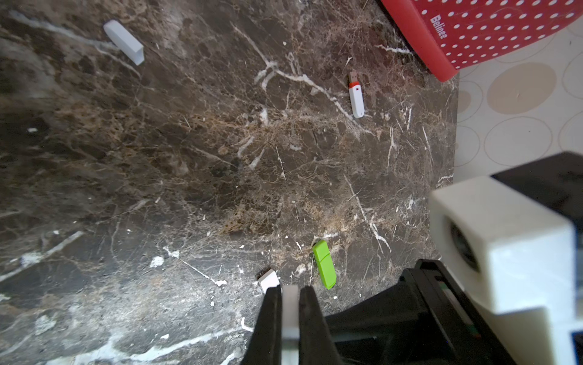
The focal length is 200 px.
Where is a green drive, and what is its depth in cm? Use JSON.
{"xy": [324, 265], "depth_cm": 24.7}
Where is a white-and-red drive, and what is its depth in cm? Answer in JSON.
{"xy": [356, 95], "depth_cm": 26.9}
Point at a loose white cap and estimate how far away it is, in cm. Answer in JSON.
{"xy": [125, 41], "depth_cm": 12.7}
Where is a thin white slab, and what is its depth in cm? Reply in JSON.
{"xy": [290, 311], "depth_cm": 8.2}
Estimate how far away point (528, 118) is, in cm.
45.4
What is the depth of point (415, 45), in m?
0.33
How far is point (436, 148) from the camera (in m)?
0.44
